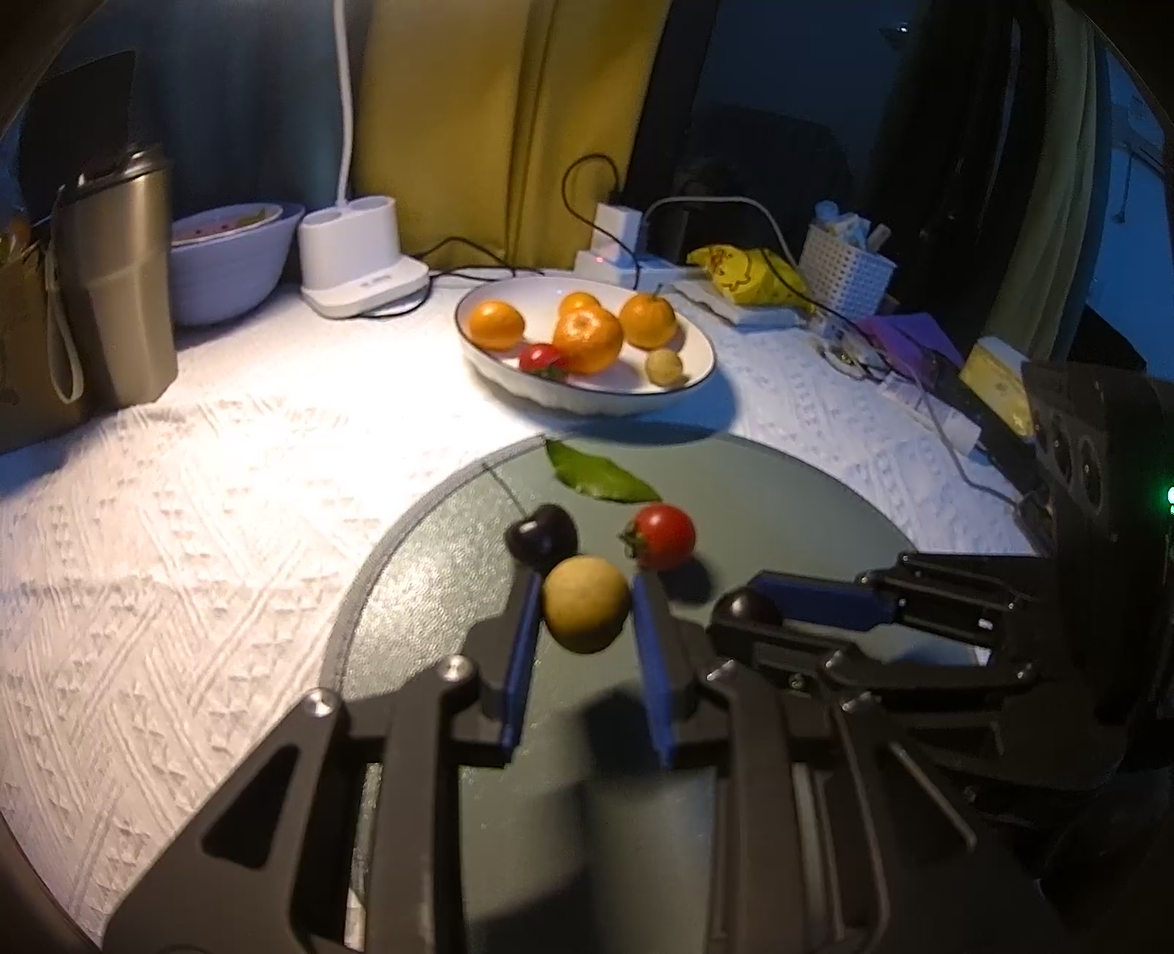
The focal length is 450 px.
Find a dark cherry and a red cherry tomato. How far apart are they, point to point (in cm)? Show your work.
Dark cherry: at (544, 538), depth ~ 16.0 cm
Red cherry tomato: at (658, 538), depth ~ 16.8 cm
Difference across the image ~ 4.3 cm
Depth difference = 16.8 - 16.0 = 0.8 cm
Distance = sqrt(difference across the image**2 + depth difference**2) = sqrt(4.3**2 + 0.8**2) = 4.4 cm
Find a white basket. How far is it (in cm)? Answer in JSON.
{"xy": [845, 279], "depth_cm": 44.2}
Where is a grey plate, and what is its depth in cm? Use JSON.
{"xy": [585, 849], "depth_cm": 10.0}
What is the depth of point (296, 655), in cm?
12.5
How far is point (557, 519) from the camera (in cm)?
16.6
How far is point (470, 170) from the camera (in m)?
0.34
